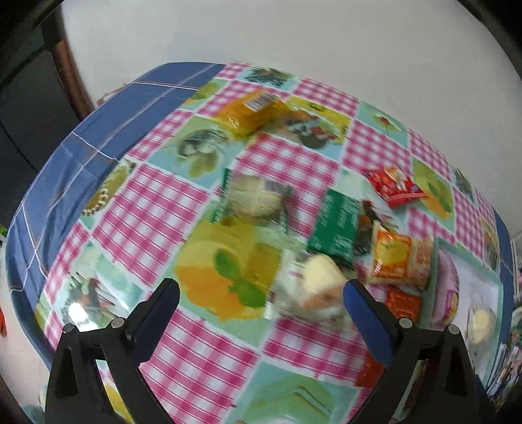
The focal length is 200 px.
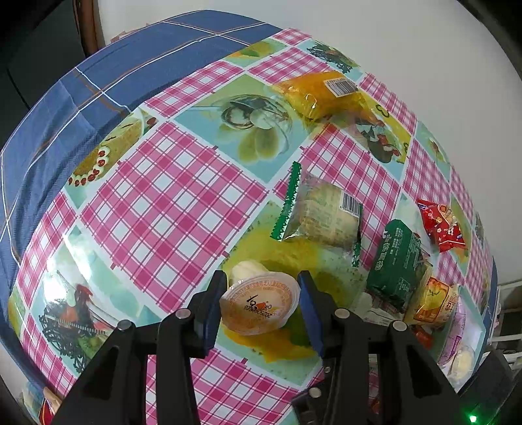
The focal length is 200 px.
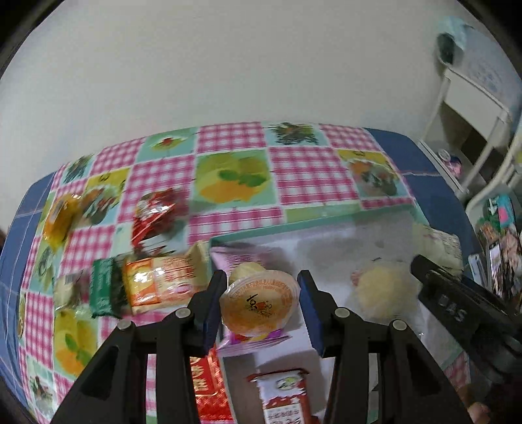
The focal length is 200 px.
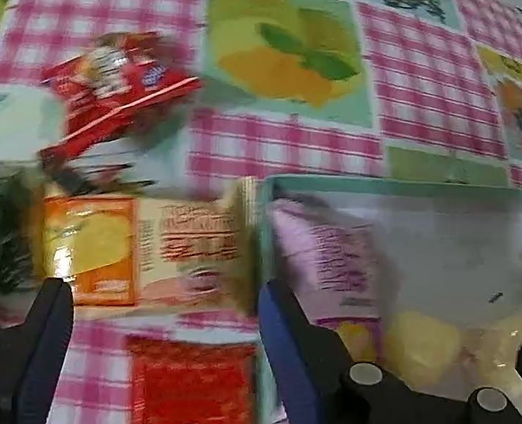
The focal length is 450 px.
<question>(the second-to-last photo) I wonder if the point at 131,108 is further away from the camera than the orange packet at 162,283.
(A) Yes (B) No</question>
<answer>(A) Yes</answer>
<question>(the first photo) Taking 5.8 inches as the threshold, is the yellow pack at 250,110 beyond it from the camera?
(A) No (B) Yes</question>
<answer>(B) Yes</answer>
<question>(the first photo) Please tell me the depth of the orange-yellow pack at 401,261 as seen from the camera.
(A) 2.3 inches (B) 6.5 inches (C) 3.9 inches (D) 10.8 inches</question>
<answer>(B) 6.5 inches</answer>
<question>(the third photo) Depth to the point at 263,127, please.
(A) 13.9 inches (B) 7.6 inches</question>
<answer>(A) 13.9 inches</answer>
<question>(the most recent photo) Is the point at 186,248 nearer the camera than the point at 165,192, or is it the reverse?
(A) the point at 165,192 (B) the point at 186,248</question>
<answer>(B) the point at 186,248</answer>
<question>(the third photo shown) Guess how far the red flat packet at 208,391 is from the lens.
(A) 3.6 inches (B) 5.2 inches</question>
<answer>(B) 5.2 inches</answer>
